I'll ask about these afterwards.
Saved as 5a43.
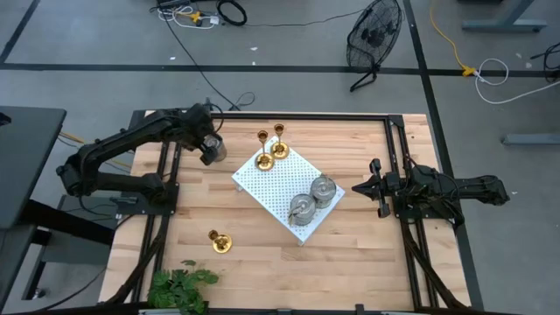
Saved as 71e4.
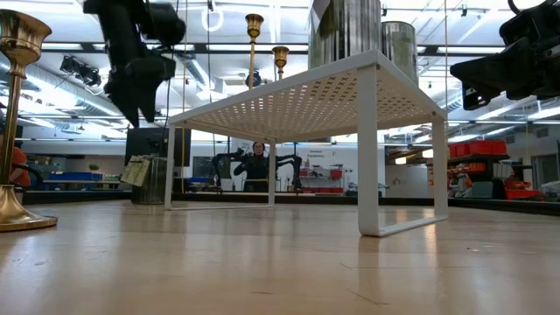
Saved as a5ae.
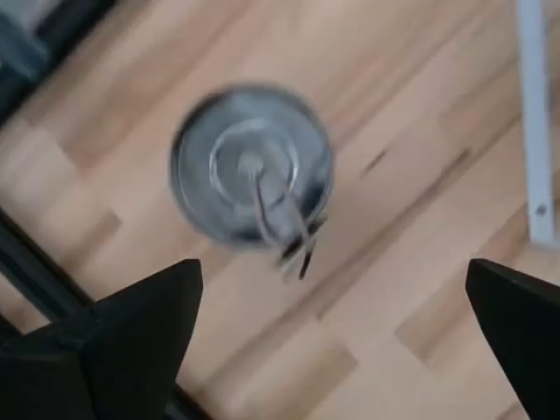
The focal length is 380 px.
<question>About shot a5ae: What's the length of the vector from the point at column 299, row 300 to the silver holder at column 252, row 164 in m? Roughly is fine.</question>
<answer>0.12</answer>
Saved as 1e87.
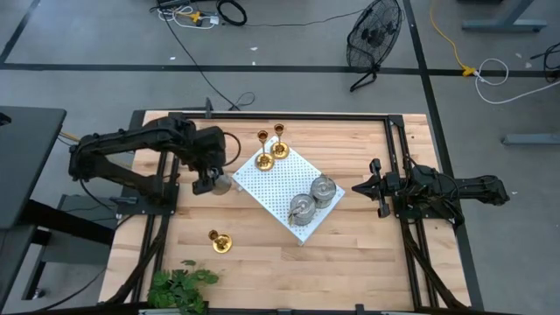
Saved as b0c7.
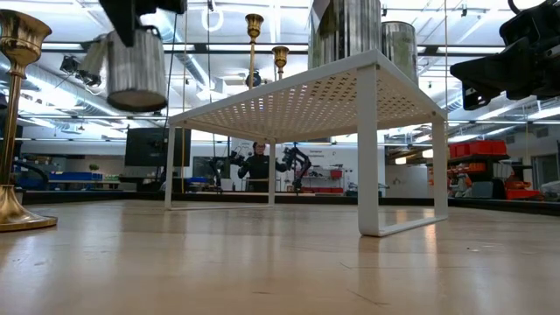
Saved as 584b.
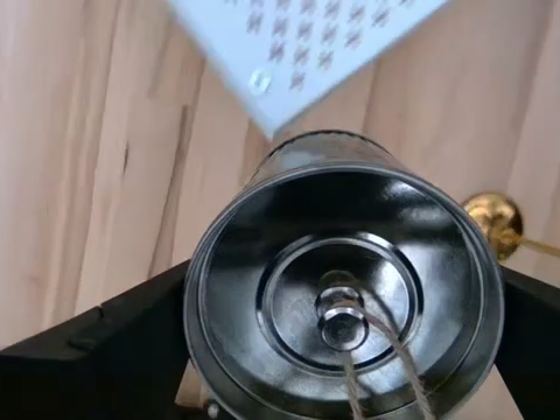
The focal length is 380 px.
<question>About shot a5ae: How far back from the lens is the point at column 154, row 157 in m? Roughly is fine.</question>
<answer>0.27</answer>
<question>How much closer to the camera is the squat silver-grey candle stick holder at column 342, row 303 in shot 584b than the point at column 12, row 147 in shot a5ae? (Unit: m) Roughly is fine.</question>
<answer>0.20</answer>
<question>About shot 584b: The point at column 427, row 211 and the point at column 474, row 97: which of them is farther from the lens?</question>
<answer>point at column 474, row 97</answer>
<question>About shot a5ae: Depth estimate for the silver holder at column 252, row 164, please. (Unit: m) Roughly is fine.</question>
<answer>0.17</answer>
